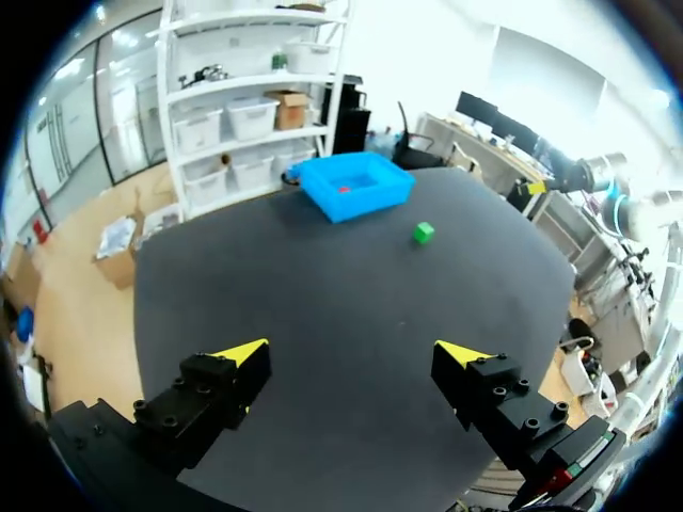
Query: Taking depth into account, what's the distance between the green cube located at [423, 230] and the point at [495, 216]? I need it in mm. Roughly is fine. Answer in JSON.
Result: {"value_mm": 400}
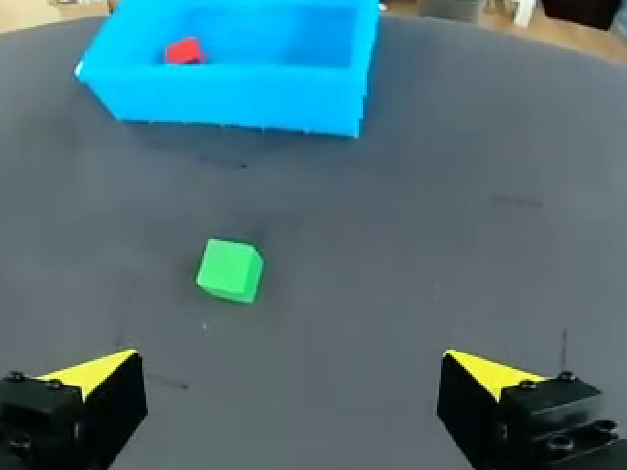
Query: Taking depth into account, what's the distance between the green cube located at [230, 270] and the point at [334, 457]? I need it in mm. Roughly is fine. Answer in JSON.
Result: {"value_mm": 127}
